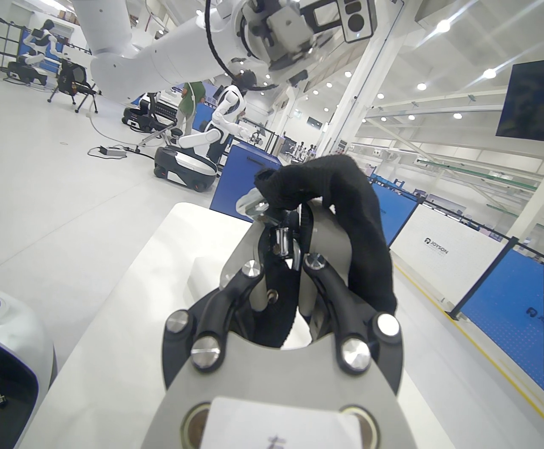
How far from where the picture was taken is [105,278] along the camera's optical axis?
1.059 metres

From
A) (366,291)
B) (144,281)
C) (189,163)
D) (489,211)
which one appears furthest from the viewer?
(489,211)

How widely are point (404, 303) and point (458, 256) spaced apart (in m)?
1.206

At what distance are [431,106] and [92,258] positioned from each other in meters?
7.191

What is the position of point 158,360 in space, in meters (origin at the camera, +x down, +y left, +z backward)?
(0.190, 0.159, -0.258)

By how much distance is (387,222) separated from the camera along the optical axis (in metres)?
4.066

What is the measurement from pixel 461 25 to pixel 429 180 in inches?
134.26

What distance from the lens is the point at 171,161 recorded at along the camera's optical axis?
2.382 meters

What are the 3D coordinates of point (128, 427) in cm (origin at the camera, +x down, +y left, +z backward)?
(21.8, 15.6, -18.7)

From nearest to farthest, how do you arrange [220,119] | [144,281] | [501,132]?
[144,281] < [220,119] < [501,132]

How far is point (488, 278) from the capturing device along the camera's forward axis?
230.4 centimetres

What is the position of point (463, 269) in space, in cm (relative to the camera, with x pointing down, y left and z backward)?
(67.6, -243.1, -259.7)

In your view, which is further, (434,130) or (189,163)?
(434,130)

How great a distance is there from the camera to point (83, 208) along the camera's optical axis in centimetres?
142.1

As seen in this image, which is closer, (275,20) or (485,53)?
(275,20)

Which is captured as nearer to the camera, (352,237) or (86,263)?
(352,237)

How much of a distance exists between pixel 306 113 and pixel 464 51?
373.6 centimetres

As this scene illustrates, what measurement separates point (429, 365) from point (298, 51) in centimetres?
215.0

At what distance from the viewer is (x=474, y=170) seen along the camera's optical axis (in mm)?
4720

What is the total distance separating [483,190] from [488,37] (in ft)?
10.036

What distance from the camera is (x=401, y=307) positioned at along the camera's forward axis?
2.141 metres

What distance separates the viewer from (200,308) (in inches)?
3.13

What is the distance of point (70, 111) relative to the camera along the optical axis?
10.045 ft
